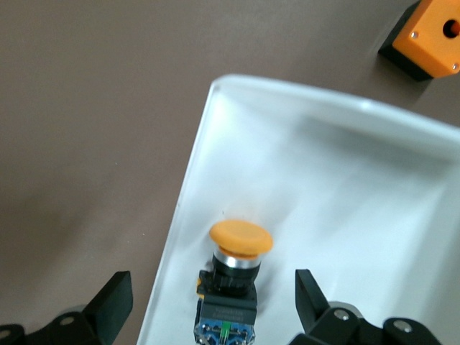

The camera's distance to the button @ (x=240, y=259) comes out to 16.0 centimetres.
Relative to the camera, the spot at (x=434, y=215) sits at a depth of 19.2 centimetres.
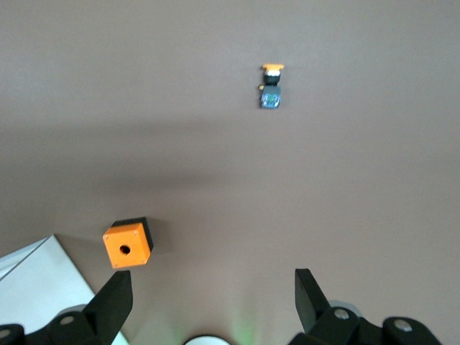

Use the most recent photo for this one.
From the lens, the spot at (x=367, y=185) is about 59.5 centimetres away.
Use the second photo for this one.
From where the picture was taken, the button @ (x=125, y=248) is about 57.0 centimetres away.
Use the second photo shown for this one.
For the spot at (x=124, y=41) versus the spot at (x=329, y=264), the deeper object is the spot at (x=329, y=264).
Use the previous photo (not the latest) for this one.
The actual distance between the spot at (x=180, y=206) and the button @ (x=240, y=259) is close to 5.1 centimetres.
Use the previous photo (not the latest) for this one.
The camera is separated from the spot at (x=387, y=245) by 19.8 centimetres.
